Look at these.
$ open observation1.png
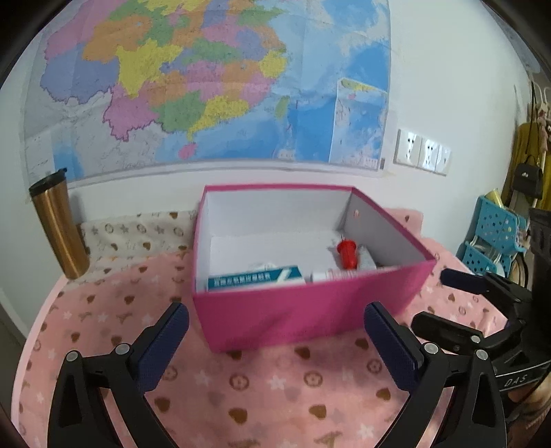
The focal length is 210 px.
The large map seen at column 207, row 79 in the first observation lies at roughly 271 millimetres from the camera.
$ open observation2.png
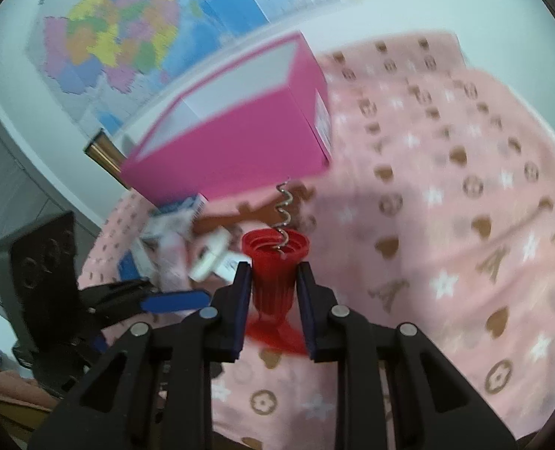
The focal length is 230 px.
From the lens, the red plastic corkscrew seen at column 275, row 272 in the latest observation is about 110 millimetres away.
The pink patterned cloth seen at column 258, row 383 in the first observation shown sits 188 millimetres from the camera.
